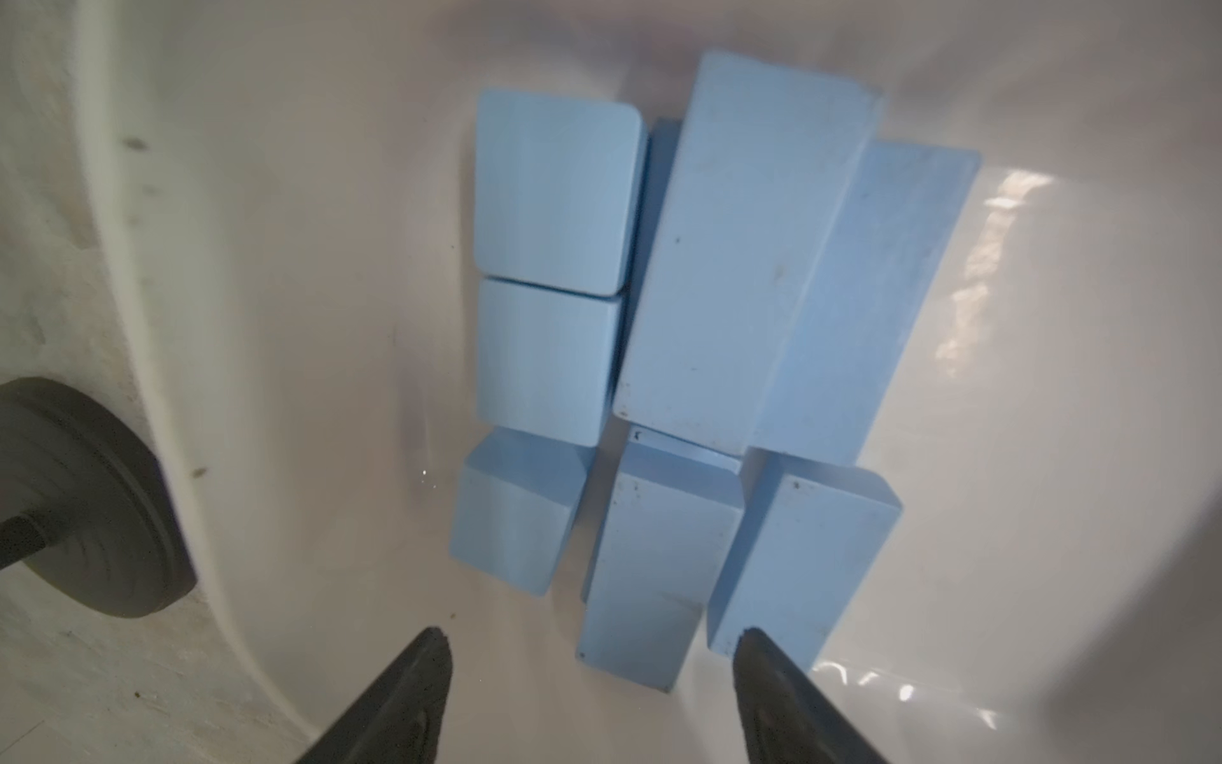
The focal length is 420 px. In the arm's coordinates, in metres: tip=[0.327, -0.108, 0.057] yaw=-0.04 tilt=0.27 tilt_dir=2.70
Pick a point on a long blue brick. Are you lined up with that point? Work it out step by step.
Long blue brick: pixel (778, 128)
Going straight down, the gripper lands at: (608, 591)
Gap right in the picture ≈ 0.026 m
Gap up in the picture ≈ 0.095 m
Picture right, in the arm's axes = (cos(yaw), sin(yaw)) = (cos(-0.04), sin(-0.04)) = (0.999, -0.040)
Picture up, in the arm's axes = (-sin(yaw), cos(yaw)) = (0.040, 0.999)
Move = gap right × picture right + gap up × picture up = 0.026 × (0.999, -0.040) + 0.095 × (0.040, 0.999) = (0.030, 0.094) m
New position = tip + move = (0.327, -0.108) + (0.030, 0.094) = (0.357, -0.014) m
Distance to move = √(0.030² + 0.094²) = 0.099 m
Lined up (within 0.02 m)? 0.099 ≥ 0.02, so no
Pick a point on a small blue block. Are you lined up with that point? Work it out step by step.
Small blue block: pixel (557, 149)
Going straight down, the gripper lands at: (608, 591)
Gap right in the picture ≈ -0.010 m
Gap up in the picture ≈ 0.094 m
Picture right, in the arm's axes = (cos(yaw), sin(yaw)) = (cos(-0.04), sin(-0.04)) = (0.999, -0.040)
Picture up, in the arm's axes = (-sin(yaw), cos(yaw)) = (0.040, 0.999)
Move = gap right × picture right + gap up × picture up = -0.010 × (0.999, -0.040) + 0.094 × (0.040, 0.999) = (-0.006, 0.094) m
New position = tip + move = (0.327, -0.108) + (-0.006, 0.094) = (0.321, -0.014) m
Distance to move = √((-0.006)² + 0.094²) = 0.094 m
Lined up (within 0.02 m)? 0.094 ≥ 0.02, so no
